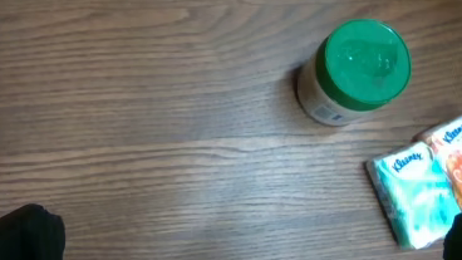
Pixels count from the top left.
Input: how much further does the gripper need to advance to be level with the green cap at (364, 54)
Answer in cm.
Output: 20.2
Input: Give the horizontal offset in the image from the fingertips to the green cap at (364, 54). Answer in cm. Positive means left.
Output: -8.1
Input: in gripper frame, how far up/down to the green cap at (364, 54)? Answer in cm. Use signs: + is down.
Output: 3.7
